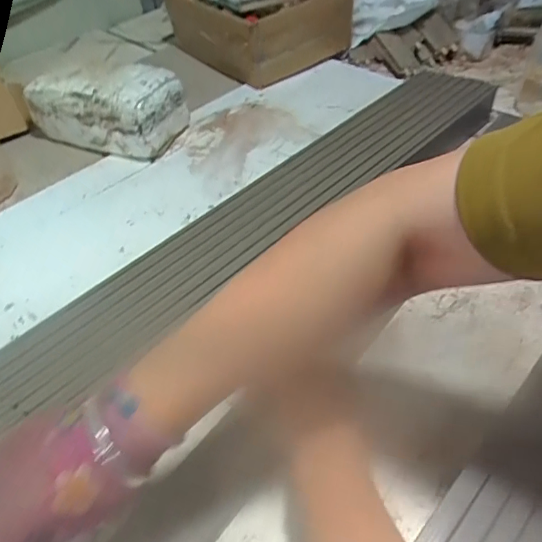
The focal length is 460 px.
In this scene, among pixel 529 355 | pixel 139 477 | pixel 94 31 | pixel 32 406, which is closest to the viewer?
pixel 139 477

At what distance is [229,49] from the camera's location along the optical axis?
95.5 cm

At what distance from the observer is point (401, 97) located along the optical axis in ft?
2.127

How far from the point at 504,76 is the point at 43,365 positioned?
0.843 m

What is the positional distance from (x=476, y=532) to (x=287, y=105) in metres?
0.794

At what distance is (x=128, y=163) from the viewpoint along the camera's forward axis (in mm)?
786

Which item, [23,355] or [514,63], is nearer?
[23,355]

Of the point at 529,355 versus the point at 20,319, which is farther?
the point at 20,319

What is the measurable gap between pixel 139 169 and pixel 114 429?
23.25 inches

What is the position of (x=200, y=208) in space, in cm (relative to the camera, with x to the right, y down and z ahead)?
(-10.3, -9.1, 68.0)

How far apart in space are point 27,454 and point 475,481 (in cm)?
29.2

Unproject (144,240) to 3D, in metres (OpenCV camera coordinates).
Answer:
(-0.173, -0.042, 0.634)

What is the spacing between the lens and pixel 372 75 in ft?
3.100

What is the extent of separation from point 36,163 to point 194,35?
47.6 cm

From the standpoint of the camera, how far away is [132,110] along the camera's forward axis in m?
0.712

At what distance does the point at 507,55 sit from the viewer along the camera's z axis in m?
0.814

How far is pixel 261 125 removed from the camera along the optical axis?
85.2 centimetres

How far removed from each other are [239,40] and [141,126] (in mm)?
323

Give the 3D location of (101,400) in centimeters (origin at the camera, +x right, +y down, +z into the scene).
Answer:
(-10.2, 7.8, 27.8)

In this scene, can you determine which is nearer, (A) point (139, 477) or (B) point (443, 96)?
(A) point (139, 477)

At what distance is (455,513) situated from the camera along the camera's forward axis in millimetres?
311

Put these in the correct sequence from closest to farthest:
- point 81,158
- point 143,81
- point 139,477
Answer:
1. point 139,477
2. point 143,81
3. point 81,158

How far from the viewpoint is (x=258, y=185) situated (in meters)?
0.576
